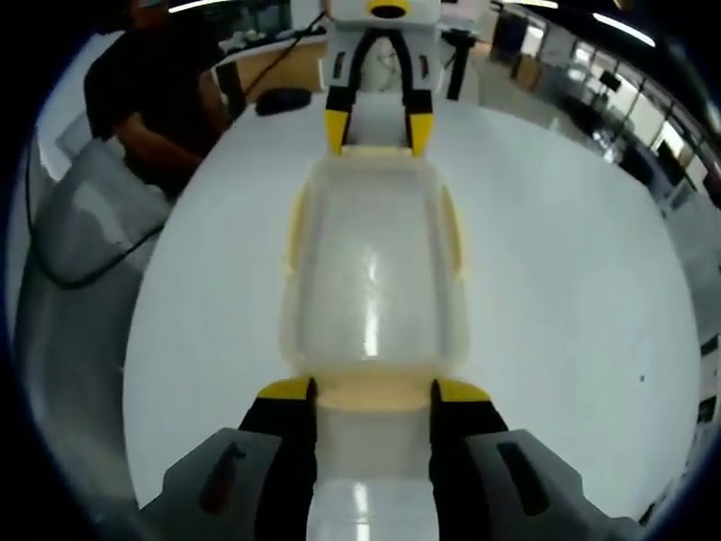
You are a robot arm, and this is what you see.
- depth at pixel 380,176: 19.4cm
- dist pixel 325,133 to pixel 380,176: 13.9cm
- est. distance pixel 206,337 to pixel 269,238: 9.9cm
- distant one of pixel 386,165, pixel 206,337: pixel 386,165
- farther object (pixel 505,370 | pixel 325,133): pixel 325,133
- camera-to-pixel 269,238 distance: 19.2cm
